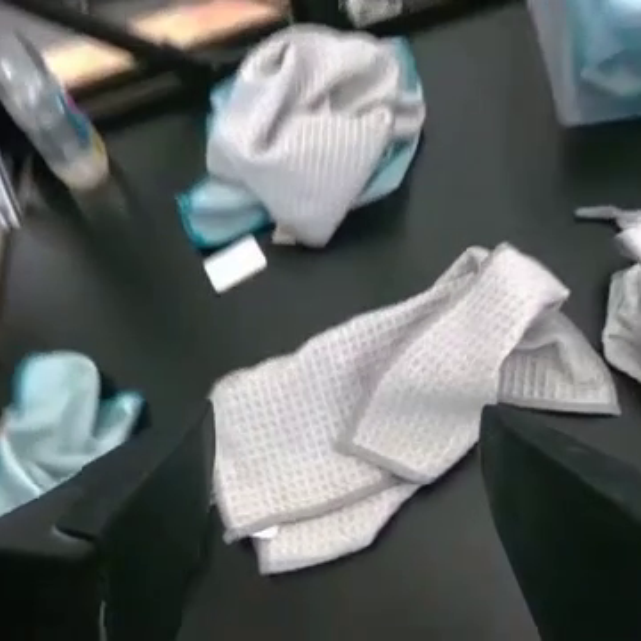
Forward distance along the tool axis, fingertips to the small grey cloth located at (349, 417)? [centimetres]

about 23.9 cm

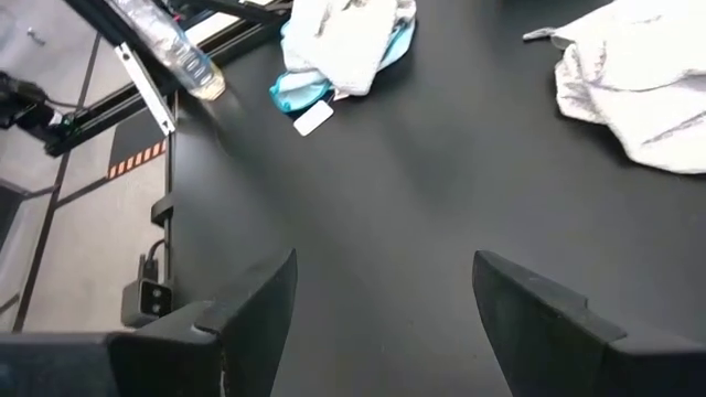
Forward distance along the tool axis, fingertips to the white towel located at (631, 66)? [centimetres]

about 23.1 cm

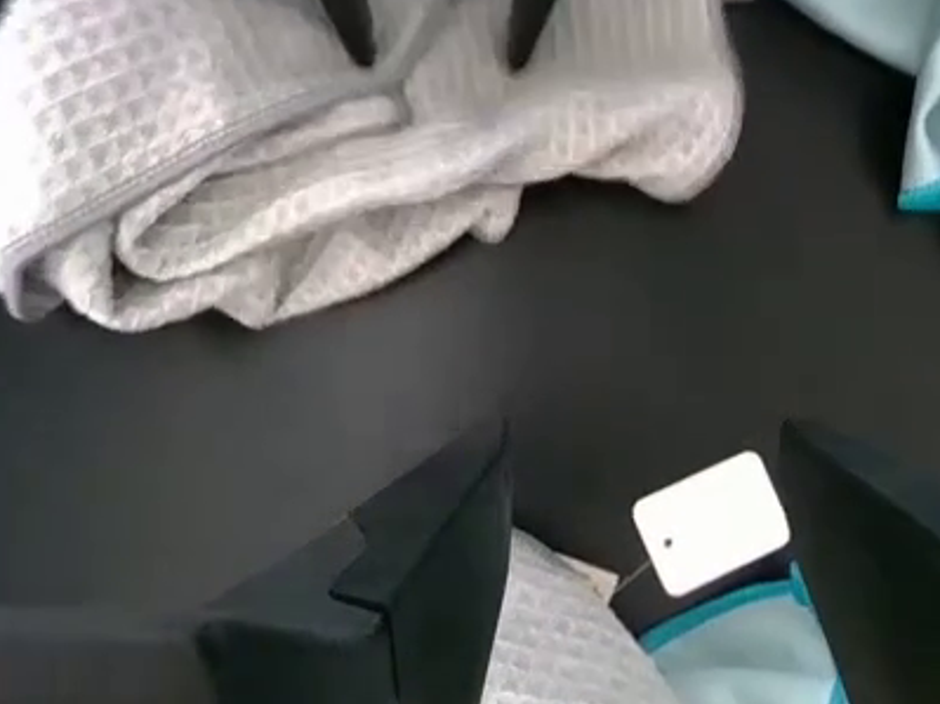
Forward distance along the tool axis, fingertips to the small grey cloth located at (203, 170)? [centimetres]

about 12.1 cm

